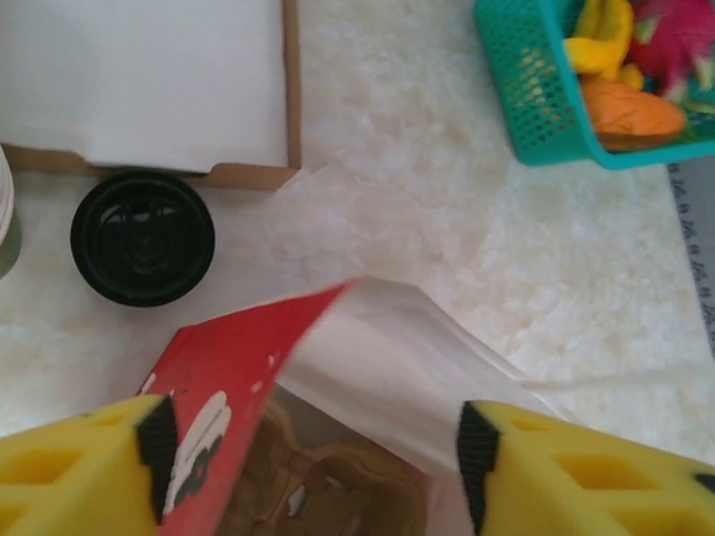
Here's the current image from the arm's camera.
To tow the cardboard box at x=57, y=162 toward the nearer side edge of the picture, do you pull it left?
yes
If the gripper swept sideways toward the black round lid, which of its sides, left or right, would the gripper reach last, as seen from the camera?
left
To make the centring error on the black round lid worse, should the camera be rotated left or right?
right
